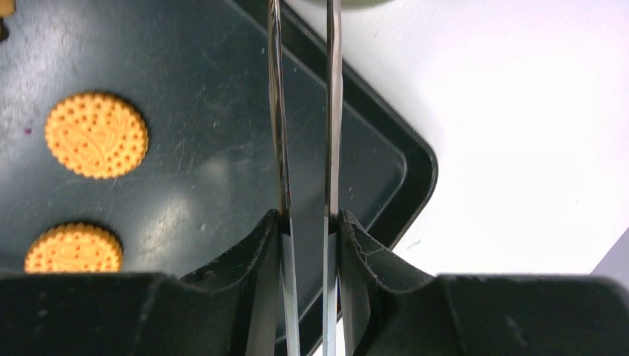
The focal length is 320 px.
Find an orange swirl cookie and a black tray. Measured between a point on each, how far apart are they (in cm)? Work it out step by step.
Orange swirl cookie: at (97, 135), depth ≈ 17.4 cm
Black tray: at (171, 53), depth ≈ 18.4 cm
Difference in the image plane ≈ 6.0 cm
Depth difference = 18.4 − 17.4 = 1.0 cm
Distance = √(difference in the image plane² + depth difference²) = √(6.0² + 1.0²) = 6.1 cm
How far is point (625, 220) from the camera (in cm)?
47.8
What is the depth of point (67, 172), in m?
0.184
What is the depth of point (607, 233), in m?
0.470
